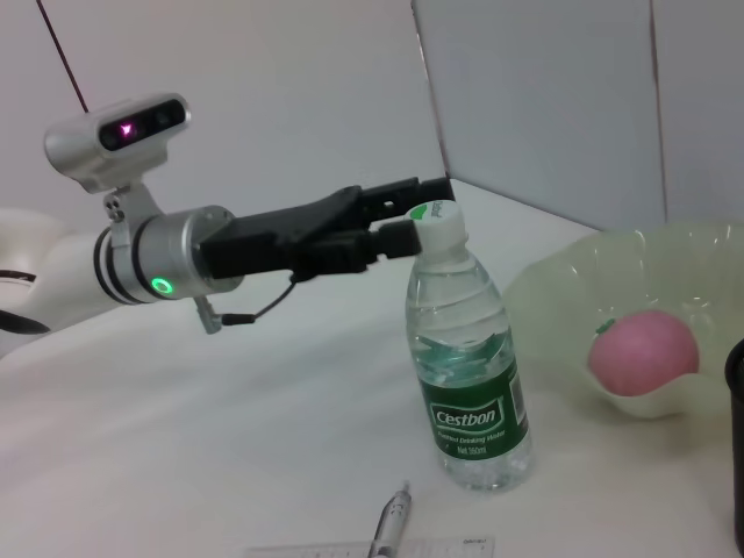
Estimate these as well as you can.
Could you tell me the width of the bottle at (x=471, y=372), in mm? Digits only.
58
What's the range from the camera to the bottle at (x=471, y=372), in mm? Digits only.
391
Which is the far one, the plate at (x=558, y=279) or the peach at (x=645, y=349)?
plate
